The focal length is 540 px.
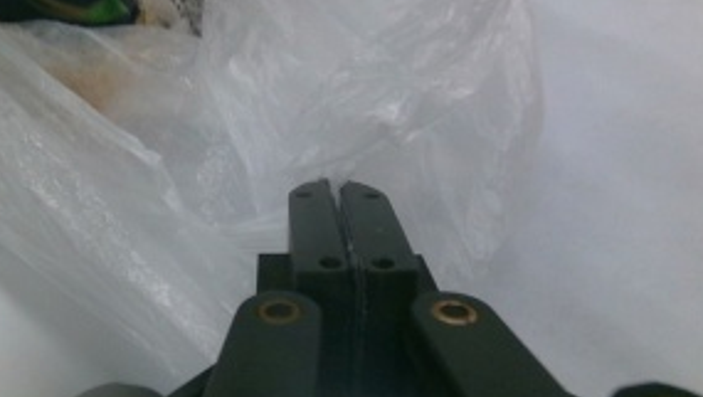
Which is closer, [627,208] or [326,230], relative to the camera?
[326,230]

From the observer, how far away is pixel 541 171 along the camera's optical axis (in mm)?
166

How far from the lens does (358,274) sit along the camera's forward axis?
0.081 metres

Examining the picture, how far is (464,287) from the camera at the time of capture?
134mm

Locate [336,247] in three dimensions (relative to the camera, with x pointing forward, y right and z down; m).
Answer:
(0.087, -0.003, 0.008)

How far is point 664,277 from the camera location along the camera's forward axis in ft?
0.494

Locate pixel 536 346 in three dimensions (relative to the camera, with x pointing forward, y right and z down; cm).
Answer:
(14.0, 4.5, 3.7)

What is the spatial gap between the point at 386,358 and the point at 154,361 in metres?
0.065

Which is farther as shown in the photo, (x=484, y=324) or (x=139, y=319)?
(x=139, y=319)

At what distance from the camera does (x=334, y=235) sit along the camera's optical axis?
9.0cm

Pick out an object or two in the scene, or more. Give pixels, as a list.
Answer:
- bag (257, 82)

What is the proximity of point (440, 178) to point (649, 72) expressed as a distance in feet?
0.299

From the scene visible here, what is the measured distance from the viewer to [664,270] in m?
0.152

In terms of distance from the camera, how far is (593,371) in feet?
0.451

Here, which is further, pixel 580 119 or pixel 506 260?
pixel 580 119

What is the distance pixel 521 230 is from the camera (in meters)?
0.154

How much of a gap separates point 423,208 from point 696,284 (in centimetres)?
7.3

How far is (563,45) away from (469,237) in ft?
0.302
